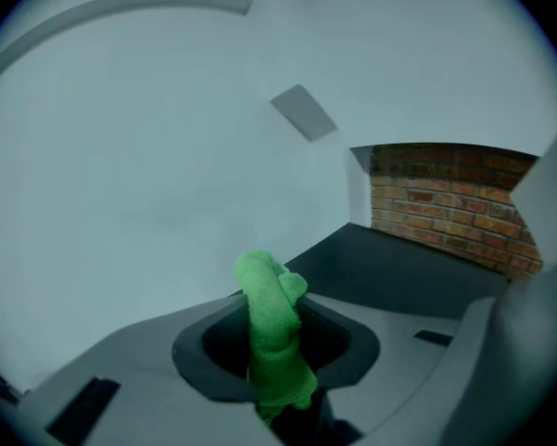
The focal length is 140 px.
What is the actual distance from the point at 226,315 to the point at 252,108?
1.783ft

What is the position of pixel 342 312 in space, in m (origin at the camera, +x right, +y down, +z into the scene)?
(0.034, 0.047, 0.067)

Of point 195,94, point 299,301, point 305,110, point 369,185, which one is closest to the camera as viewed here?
point 299,301

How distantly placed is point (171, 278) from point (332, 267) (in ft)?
1.38

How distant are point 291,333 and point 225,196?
1.299ft

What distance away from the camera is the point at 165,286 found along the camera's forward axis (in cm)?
33.1

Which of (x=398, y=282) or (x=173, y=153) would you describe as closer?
(x=398, y=282)

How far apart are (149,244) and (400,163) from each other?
923mm

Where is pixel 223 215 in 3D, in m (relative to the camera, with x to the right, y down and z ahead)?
(-0.165, -0.023, 0.415)

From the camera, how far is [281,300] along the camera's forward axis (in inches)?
3.46

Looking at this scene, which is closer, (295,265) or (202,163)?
(295,265)

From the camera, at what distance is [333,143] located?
500 mm

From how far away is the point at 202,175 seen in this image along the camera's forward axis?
356 mm

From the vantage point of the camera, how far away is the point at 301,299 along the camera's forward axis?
9.0cm

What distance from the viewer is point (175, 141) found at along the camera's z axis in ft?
0.96

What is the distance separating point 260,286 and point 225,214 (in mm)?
366

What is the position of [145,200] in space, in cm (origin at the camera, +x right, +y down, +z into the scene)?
(-32.4, -5.3, 27.4)

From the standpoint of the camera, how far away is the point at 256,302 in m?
0.09

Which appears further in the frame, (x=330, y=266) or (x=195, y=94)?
(x=195, y=94)

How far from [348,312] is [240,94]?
56.4cm

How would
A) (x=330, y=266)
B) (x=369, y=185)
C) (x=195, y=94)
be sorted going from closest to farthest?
1. (x=330, y=266)
2. (x=195, y=94)
3. (x=369, y=185)

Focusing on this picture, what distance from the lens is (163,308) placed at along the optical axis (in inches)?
12.92

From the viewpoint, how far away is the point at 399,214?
57.8cm
